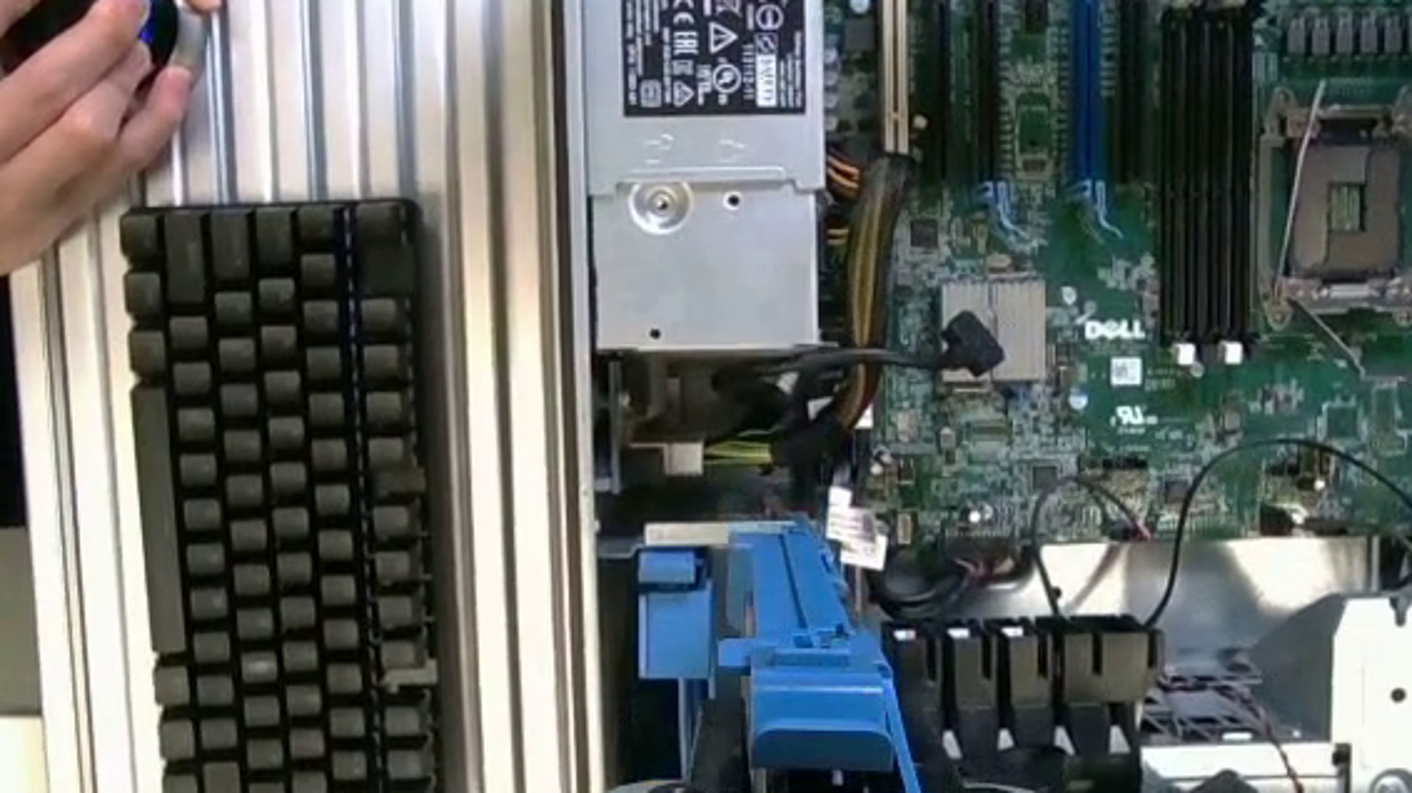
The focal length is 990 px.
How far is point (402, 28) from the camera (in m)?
0.433
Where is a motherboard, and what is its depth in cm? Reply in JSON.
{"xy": [1223, 96], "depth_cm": 41.6}
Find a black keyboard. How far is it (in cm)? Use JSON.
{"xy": [275, 310], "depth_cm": 40.8}
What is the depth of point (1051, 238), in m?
0.424
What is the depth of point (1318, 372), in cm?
43.2
